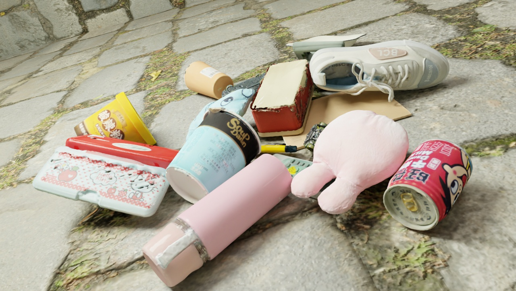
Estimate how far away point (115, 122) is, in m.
0.664
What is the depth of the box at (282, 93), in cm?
67.7
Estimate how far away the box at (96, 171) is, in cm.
58.3
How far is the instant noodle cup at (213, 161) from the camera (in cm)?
55.3
